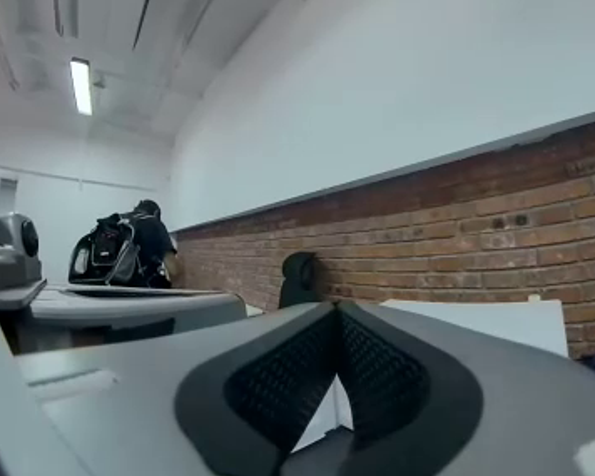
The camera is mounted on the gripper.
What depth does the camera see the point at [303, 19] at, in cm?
119.2

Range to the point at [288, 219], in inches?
61.1

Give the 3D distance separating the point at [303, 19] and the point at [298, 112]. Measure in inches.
27.1

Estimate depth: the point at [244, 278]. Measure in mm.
2048

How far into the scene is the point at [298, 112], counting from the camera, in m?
1.222

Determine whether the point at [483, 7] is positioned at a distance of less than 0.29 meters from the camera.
no

